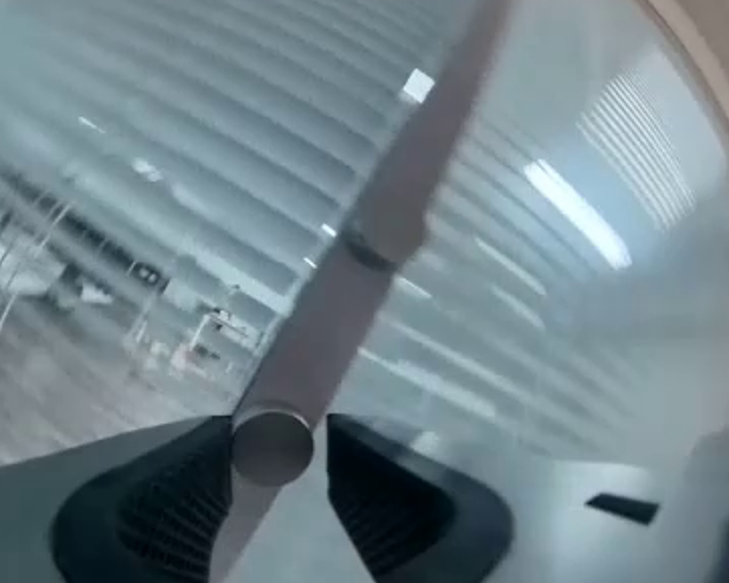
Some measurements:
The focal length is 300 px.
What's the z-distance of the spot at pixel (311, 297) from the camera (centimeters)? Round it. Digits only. 13
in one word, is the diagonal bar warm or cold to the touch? unknown
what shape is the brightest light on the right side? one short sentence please it's a long, narrow strip.
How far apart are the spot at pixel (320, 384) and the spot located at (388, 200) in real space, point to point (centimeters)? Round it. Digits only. 8
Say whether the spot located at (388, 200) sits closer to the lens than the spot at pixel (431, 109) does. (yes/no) yes
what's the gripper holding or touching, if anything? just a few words looks like a greyish bar
